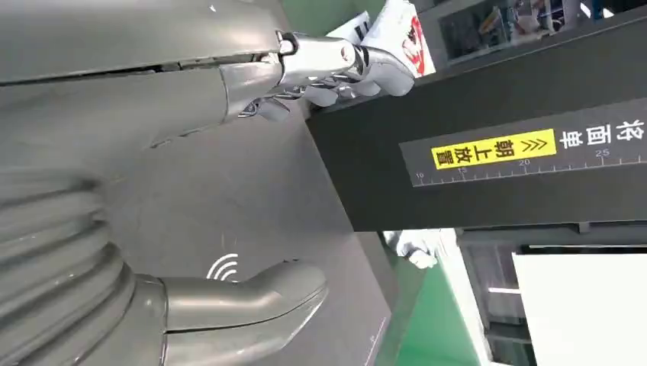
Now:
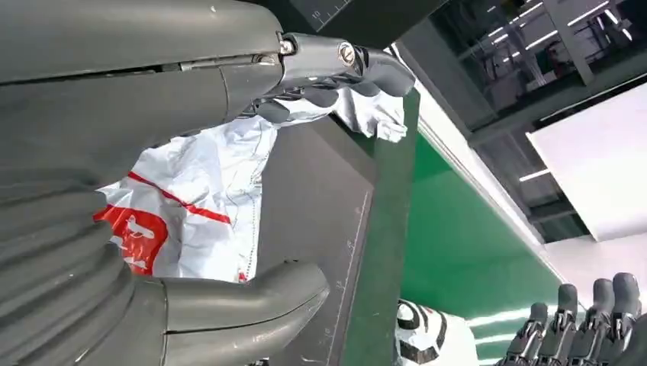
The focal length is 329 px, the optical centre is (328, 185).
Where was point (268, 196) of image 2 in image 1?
hidden
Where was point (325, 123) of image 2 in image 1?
[371, 235]
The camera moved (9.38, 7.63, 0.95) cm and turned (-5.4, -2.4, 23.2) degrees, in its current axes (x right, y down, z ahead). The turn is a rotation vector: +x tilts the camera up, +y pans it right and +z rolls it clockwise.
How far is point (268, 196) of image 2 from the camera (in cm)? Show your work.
Same point in image 1: hidden, so can't triangulate
Depth by eye ≈ 31.4 cm
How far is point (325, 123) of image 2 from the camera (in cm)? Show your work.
Same point in image 1: (371, 235)
Lens distortion: small
With the camera's turn undone = (371, 235) rotated by (5.4, 2.4, -23.2) degrees = (394, 181)
Disparity in x = 394 - 325 = 69 px
Pixels from centre = 394 - 328 = 66 px
Depth = (focal length · move right - pixels from centre · move ahead) / disparity = (329 · 9.38 - 66 · 0.95) / 69 = (3086.02 - 62.7) / 69 = 3023.32 / 69 = 43.8 cm
